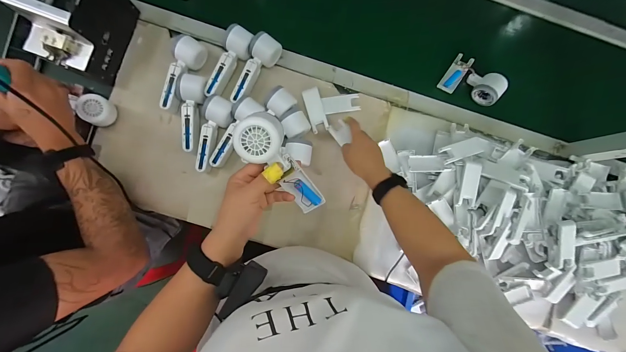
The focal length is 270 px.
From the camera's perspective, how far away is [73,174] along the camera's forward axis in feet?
1.508

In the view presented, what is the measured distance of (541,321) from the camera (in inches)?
23.79

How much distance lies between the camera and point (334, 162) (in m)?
0.613

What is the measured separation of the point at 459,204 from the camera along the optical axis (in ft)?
1.878

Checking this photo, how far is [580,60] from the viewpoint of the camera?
0.619 meters

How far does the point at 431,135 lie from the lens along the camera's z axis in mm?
622

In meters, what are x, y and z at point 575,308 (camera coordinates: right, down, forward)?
(0.571, 0.288, 0.580)

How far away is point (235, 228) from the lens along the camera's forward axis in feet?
1.102

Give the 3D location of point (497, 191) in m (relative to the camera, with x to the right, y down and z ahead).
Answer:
(0.383, 0.033, 0.554)

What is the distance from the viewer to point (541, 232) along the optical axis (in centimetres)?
56.1

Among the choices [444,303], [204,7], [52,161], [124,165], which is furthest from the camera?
[204,7]

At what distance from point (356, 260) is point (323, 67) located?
0.452 metres

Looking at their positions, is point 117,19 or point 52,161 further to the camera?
point 117,19

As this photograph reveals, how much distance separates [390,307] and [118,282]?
0.467 m

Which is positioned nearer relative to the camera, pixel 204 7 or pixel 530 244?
pixel 530 244

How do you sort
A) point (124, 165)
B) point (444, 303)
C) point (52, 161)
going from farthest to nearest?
point (124, 165) > point (52, 161) > point (444, 303)

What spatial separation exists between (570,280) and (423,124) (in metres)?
0.453

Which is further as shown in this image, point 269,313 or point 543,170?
point 543,170

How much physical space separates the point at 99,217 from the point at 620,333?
113.1 centimetres

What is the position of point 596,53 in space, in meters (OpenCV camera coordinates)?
(0.618, -0.267, 0.580)

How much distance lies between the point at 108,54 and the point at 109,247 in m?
0.392

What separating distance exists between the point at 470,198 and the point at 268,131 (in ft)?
1.557

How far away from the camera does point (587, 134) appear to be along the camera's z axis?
1.882ft
